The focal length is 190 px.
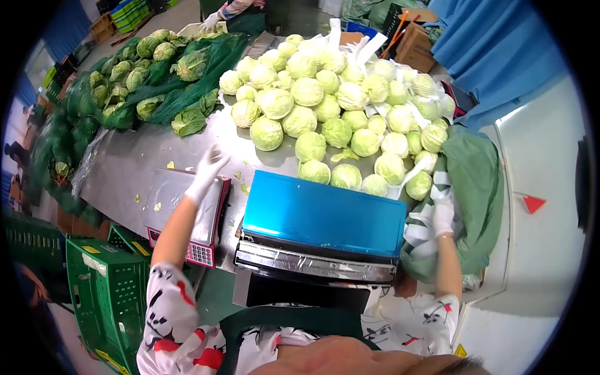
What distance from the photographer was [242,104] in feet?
2.21

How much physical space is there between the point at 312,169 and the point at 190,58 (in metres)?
0.81

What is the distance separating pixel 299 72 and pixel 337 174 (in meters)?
0.40

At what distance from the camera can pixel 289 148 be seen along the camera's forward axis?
75.5 centimetres

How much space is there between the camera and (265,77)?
24.83 inches

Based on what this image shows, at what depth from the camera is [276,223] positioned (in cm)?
51.9

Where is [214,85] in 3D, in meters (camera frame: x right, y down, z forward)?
(-0.403, -0.496, 0.792)

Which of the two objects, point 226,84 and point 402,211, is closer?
point 402,211

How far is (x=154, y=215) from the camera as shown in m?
0.54

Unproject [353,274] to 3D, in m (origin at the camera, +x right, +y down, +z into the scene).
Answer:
(0.166, 0.255, 0.499)

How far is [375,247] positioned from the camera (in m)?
0.52

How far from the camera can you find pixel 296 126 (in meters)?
0.67

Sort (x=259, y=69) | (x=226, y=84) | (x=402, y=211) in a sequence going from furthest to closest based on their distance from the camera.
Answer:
(x=226, y=84), (x=259, y=69), (x=402, y=211)

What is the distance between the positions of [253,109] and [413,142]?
0.69 meters

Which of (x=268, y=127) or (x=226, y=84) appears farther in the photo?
(x=226, y=84)

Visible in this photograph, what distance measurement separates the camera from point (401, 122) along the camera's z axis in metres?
0.66

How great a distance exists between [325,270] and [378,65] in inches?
33.95

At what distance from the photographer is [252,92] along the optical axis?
724 millimetres

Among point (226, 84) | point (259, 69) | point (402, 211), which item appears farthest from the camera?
point (226, 84)

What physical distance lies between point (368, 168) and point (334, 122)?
0.26 meters

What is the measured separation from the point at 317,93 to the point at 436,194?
1.878ft

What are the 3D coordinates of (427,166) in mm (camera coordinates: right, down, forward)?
(540, -81, 661)
